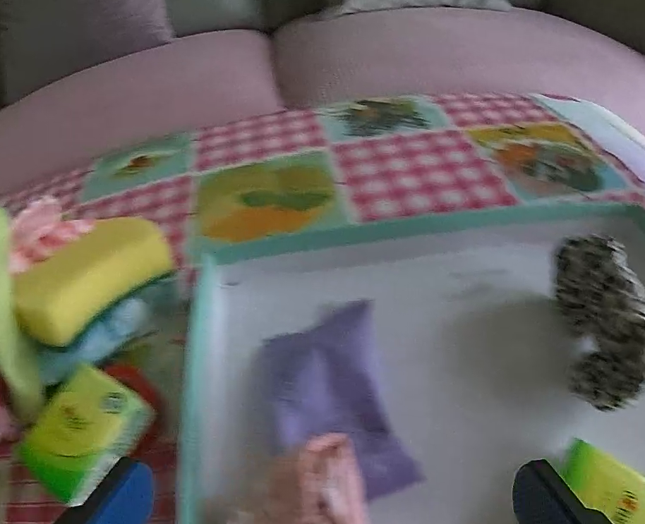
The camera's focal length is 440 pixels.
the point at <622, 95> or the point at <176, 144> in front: point at <176, 144>
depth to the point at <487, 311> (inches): 9.1
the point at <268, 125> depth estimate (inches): 16.8
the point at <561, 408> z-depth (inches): 7.2
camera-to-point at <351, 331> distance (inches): 8.1
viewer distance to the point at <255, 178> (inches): 14.2
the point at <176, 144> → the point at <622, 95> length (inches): 25.0
